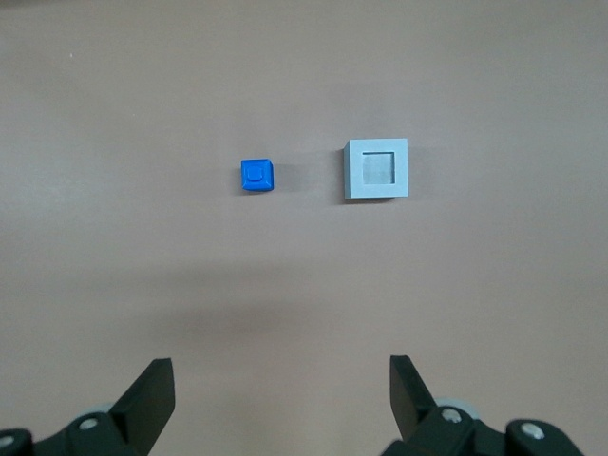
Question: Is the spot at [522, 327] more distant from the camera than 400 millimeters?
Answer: yep

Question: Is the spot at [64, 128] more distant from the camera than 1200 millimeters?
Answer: nope

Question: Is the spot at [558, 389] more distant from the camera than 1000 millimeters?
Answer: nope

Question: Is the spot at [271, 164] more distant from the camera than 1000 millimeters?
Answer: nope

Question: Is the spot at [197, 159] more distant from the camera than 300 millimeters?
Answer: yep

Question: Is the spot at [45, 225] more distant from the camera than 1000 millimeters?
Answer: nope

